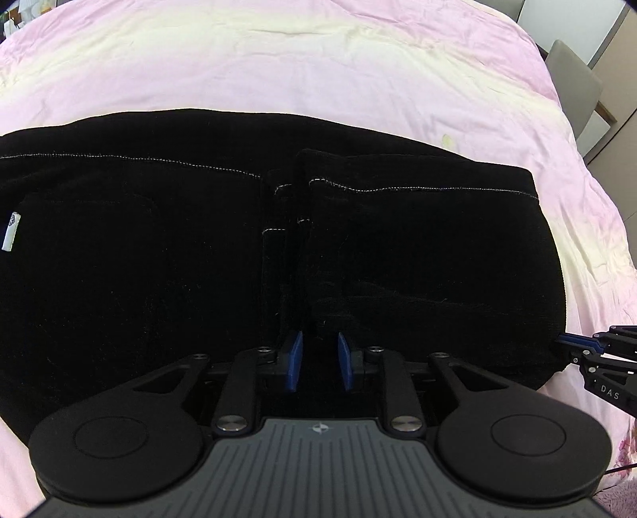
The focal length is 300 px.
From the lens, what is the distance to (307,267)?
16.6cm

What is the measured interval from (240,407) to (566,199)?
0.493 metres

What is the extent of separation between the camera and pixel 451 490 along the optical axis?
38 millimetres

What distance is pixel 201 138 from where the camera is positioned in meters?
0.179

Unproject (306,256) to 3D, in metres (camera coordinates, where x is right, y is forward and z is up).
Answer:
(-0.007, 0.167, 0.005)

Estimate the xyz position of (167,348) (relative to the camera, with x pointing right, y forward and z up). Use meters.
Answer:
(-0.082, 0.139, -0.045)

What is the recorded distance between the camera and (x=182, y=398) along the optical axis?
0.065 m

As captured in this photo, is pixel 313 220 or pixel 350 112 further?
pixel 350 112

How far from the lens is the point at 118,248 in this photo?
0.482ft

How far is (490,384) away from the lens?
0.071 m

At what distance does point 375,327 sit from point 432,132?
0.256 metres

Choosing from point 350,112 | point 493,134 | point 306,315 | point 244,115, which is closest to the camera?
point 306,315

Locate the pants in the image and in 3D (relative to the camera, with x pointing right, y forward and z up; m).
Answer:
(199,259), at (-0.069, 0.159, 0.003)

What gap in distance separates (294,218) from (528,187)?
0.250 m

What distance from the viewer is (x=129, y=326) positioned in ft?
0.450

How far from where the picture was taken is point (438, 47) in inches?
18.82

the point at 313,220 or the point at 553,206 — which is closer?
the point at 313,220

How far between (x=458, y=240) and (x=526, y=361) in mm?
115
